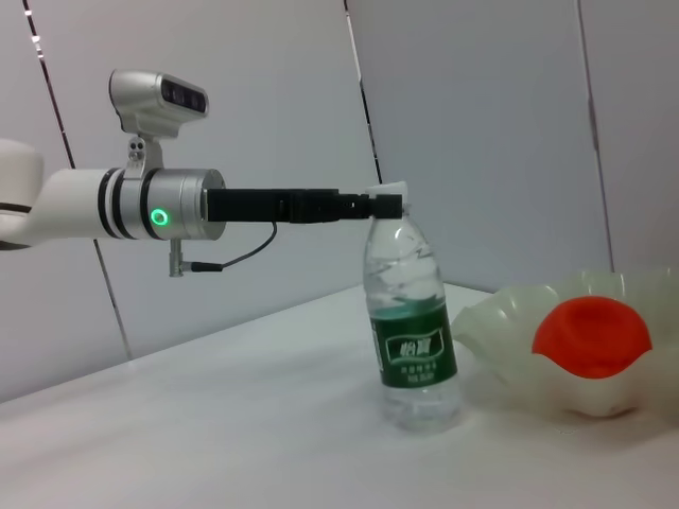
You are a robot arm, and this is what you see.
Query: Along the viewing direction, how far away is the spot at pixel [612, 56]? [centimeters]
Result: 54.9 cm
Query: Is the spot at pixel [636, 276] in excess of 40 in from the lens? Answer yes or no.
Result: no
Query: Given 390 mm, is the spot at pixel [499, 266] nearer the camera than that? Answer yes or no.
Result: no
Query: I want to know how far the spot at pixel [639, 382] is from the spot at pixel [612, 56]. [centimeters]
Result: 28.6 cm
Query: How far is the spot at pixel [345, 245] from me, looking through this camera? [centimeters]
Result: 95.2 cm
